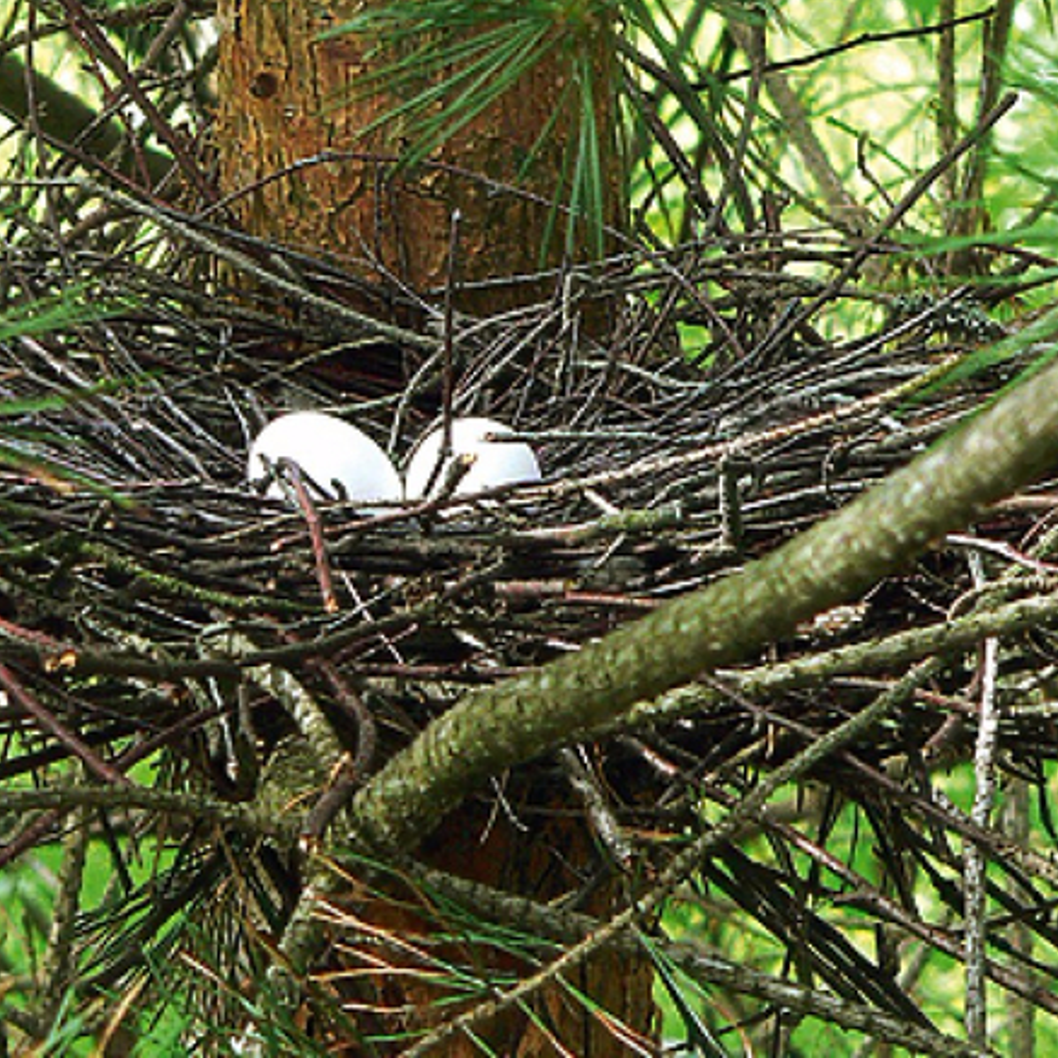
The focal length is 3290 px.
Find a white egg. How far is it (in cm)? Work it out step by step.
Position in the image: (322, 460)
Edge pixels: (250, 448), (399, 477)
Apparent size = √((399 − 250)² + (477 − 448)²) = 152 px
Actual size ≈ 4.2 cm
Depth = focal length × actual size / apparent size = 3290 × 4.2 / 152 = 90.9 cm
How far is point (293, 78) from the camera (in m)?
1.018
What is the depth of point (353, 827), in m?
0.740
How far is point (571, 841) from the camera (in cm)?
88.3
